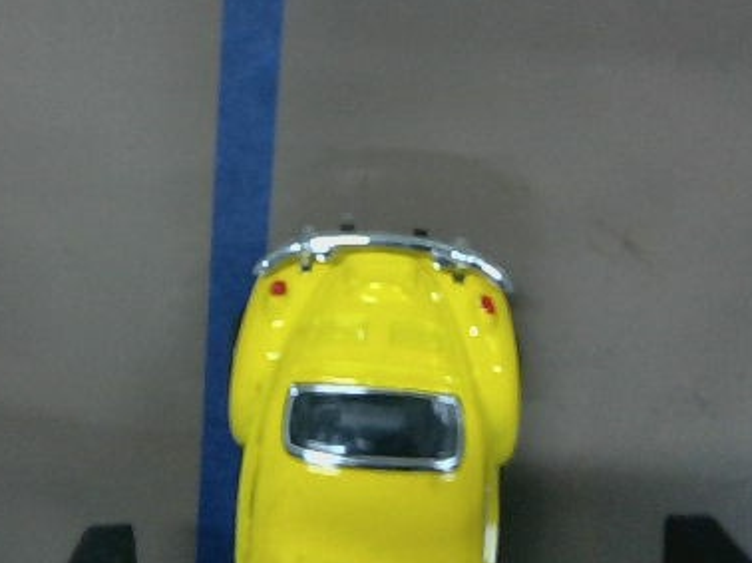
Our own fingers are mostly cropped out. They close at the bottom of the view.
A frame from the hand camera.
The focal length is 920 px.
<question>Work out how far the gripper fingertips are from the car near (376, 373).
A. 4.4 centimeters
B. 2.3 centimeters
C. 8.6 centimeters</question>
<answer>A. 4.4 centimeters</answer>
